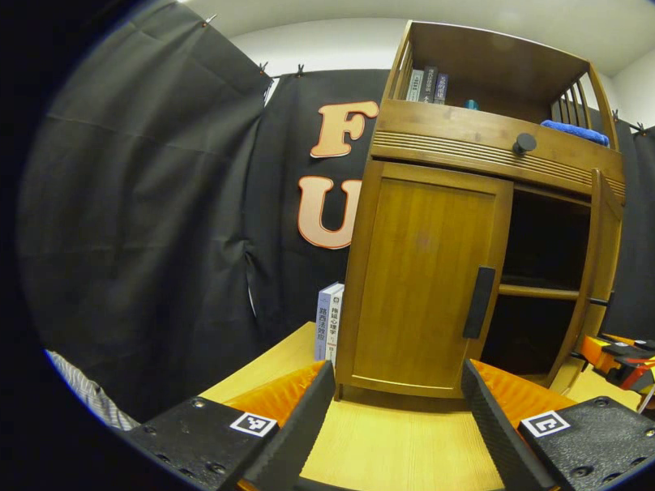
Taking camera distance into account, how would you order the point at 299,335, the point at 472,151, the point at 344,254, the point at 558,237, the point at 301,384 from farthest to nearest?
1. the point at 344,254
2. the point at 299,335
3. the point at 558,237
4. the point at 472,151
5. the point at 301,384

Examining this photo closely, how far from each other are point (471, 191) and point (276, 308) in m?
1.054

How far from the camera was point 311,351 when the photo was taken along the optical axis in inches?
29.92

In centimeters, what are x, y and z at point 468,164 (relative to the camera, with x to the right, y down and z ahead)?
(24.5, -16.7, 39.1)

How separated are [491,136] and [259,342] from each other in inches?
50.85

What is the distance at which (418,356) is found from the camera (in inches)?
17.49

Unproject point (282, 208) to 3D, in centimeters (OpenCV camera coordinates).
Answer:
(-20.8, -18.3, 115.2)

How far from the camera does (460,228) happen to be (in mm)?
406

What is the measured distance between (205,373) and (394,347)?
3.094 feet

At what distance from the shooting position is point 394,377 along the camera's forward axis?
1.534ft

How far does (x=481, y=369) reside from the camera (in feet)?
0.371

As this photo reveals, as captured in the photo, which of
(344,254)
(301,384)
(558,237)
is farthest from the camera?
(344,254)

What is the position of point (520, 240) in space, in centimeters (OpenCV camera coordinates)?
(60.0, -1.5, 64.9)

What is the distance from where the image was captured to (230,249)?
108.9cm

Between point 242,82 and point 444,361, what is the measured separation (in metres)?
1.395

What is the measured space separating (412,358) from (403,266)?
21.4 cm

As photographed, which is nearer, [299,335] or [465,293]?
[465,293]

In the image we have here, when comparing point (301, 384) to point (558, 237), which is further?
point (558, 237)

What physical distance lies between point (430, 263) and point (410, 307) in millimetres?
99

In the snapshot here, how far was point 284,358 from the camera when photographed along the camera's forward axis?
2.262ft

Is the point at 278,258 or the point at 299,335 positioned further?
the point at 278,258

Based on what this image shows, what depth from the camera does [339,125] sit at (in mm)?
1036

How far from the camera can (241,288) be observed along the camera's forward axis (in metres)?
1.122
